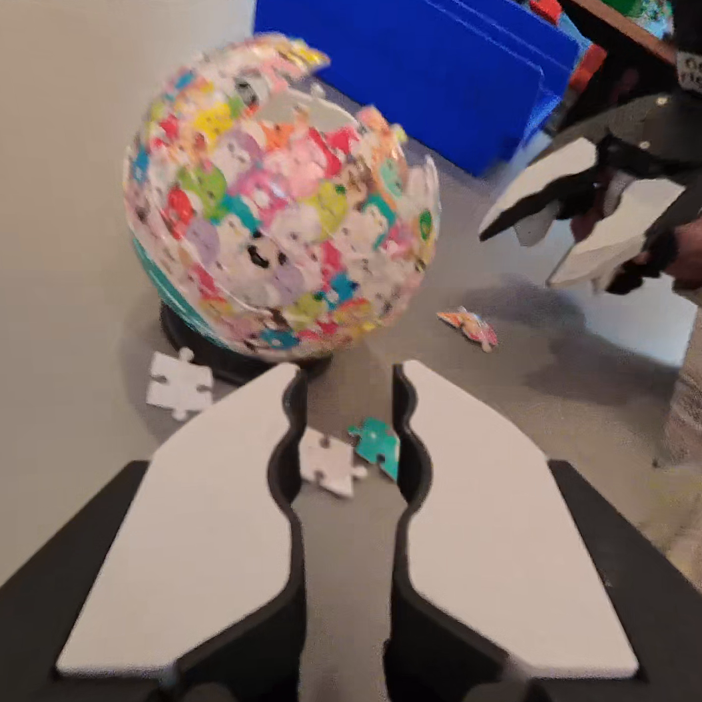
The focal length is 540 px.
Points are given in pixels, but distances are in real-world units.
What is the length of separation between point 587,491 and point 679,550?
25.1 cm

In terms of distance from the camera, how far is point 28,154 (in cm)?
31.8

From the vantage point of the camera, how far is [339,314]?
0.204m

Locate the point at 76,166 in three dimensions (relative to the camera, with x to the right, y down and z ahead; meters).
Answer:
(-0.159, -0.105, 0.326)

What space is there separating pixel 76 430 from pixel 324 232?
125mm

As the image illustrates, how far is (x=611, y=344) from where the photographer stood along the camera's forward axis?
0.411 meters

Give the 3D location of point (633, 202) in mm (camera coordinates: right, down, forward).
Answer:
(163, -84, 321)

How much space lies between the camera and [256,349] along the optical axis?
21.8cm

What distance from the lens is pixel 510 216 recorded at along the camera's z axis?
0.348m

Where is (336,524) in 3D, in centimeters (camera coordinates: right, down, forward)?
(-0.6, 7.5, 22.2)

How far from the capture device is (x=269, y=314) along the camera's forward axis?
198mm

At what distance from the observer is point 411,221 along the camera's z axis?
204mm

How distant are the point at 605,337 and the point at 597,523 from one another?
14.71 inches

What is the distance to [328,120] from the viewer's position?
0.185 metres

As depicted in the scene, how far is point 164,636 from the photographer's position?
6.2cm
